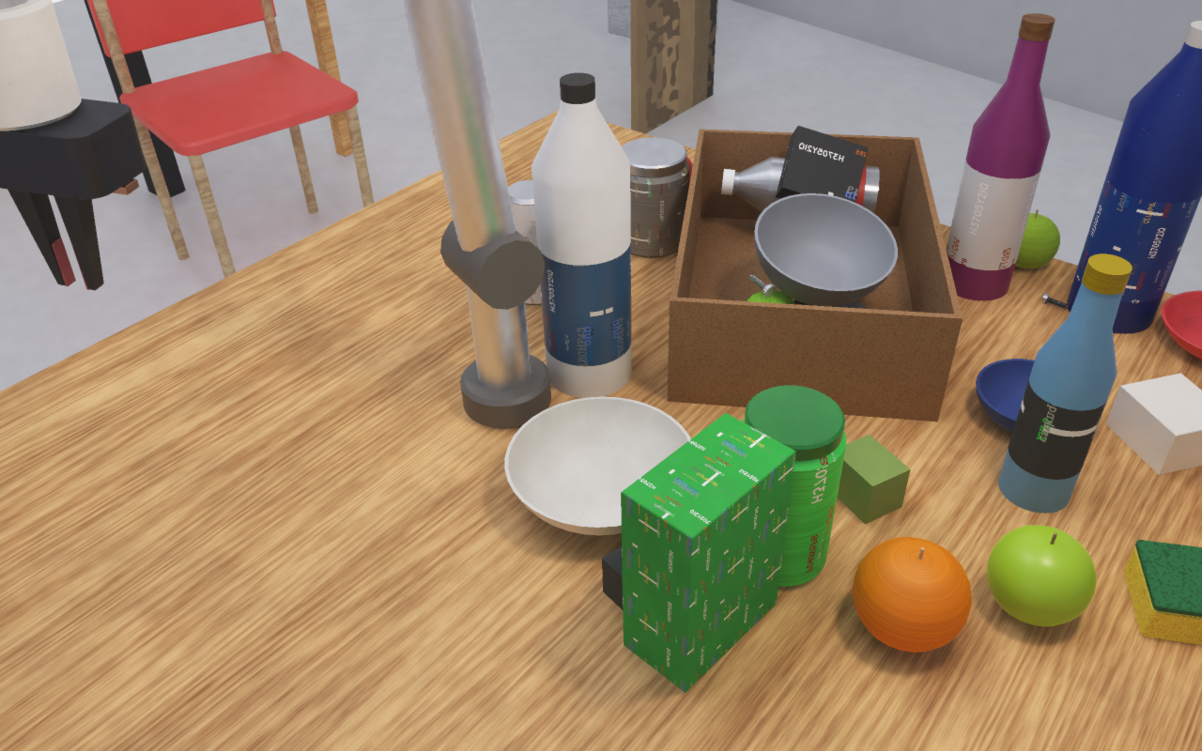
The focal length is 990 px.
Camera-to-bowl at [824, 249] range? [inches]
That's 42.2 inches.

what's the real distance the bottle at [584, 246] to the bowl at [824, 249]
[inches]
That's roughly 12.7 inches.

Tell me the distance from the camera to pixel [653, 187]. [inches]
44.6 inches, roughly.

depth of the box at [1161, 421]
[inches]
Maybe 34.1 inches.

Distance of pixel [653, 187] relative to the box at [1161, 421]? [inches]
Around 22.4 inches, point to point.

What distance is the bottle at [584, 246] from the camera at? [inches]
That's 34.6 inches.

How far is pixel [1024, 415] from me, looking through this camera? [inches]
Around 32.1 inches.

